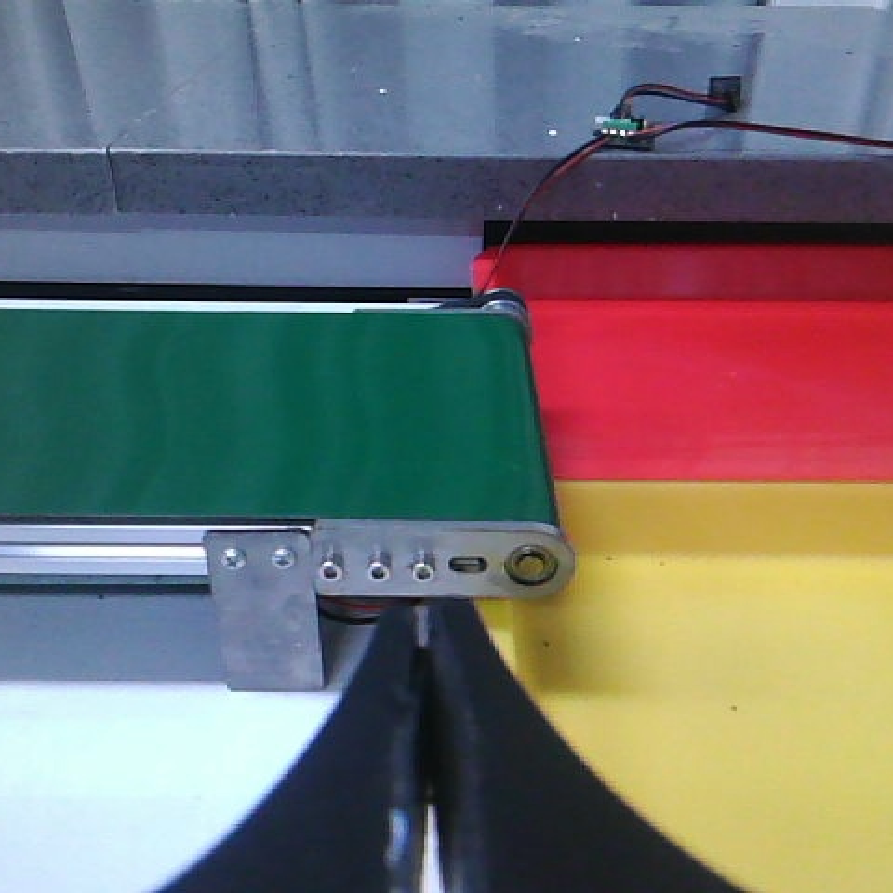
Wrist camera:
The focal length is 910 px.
How far do the arm's fingertips sit from the yellow tray at x=778, y=661? Give it in centimetres.
24.7 cm
Looking at this frame, should the TCP go left to align with the red tray at x=694, y=361? True or false?
False
What's the camera depth reading for the red tray at x=694, y=361? Give it in centimetres.
51.3 cm
